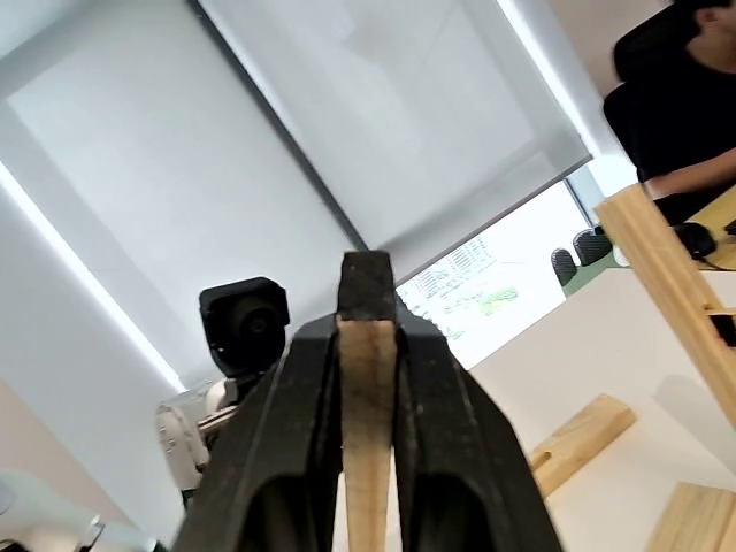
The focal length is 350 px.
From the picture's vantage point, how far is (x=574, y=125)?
1.525m

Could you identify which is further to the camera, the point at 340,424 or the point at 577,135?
the point at 577,135

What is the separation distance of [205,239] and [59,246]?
1.761ft

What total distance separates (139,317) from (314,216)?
81.8 cm

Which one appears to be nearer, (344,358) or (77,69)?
(344,358)

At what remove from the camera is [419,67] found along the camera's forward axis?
1.519 meters

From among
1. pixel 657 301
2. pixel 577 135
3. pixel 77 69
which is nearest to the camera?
pixel 657 301

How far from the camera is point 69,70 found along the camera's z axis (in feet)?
4.263

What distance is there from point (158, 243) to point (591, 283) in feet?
4.805

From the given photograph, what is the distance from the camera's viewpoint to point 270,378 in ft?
0.224

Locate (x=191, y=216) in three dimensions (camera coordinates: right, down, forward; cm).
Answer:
(-70.2, -31.9, 139.9)

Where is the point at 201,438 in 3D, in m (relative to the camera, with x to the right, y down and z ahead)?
(-0.108, 0.093, 0.229)

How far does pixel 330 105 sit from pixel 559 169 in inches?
41.75

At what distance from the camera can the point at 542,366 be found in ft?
1.689

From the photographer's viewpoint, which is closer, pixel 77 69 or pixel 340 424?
pixel 340 424

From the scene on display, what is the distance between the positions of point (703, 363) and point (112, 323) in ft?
5.458

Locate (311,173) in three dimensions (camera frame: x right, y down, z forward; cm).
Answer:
(-23.4, -51.6, 145.9)

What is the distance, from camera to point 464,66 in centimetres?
154.3

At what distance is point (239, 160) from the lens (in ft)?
4.620

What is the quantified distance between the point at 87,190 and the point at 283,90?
85.7 cm

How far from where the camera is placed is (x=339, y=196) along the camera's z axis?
4.941ft

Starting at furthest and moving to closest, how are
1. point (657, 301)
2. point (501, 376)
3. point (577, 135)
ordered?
point (577, 135), point (501, 376), point (657, 301)

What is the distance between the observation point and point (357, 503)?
0.105m
